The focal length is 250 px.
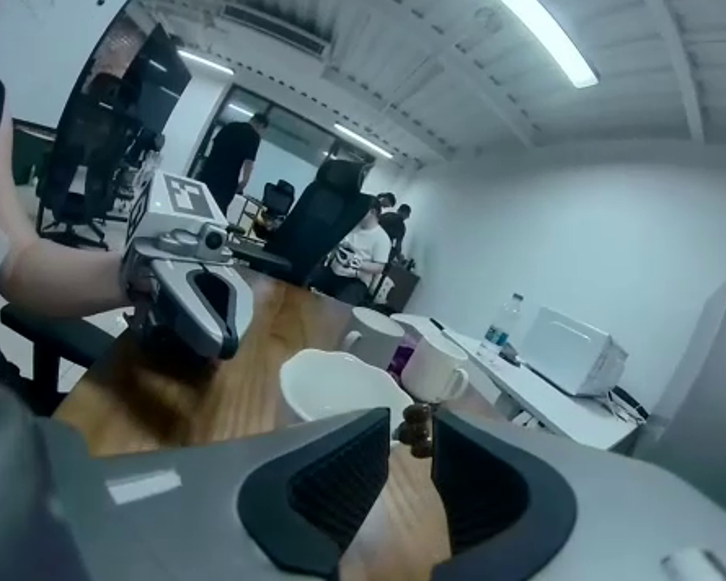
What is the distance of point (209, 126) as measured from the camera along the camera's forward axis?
345.5 centimetres

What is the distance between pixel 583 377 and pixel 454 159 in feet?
11.589

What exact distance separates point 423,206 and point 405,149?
1191mm

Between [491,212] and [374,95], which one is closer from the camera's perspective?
[491,212]

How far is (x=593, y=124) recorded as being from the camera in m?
1.317

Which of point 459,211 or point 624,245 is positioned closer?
point 624,245

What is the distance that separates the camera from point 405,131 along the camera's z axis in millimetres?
3115

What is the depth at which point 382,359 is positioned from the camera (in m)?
0.324

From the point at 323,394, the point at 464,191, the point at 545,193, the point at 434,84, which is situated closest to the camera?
the point at 323,394

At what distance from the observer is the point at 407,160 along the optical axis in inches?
157.61

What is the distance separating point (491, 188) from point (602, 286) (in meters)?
1.672

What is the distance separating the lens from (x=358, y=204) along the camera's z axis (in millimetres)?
982

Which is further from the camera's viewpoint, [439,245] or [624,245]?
[439,245]

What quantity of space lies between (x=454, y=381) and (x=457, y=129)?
3411 millimetres

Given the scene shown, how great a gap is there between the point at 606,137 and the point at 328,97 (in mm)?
3618

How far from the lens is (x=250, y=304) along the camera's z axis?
0.744 ft

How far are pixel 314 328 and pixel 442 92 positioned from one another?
2.974m

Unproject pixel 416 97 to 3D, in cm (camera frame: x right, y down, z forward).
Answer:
(54.7, -233.5, 248.6)

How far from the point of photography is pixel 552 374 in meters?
0.671

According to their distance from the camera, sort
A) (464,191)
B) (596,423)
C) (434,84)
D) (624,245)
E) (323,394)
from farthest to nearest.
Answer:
(464,191) > (434,84) > (624,245) > (596,423) > (323,394)

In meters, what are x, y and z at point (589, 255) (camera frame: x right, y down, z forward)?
(1.536, -0.259, 1.245)

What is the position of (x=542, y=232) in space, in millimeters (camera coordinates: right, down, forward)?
(1452, -497, 1660)

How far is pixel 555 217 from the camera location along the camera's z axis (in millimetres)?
1574
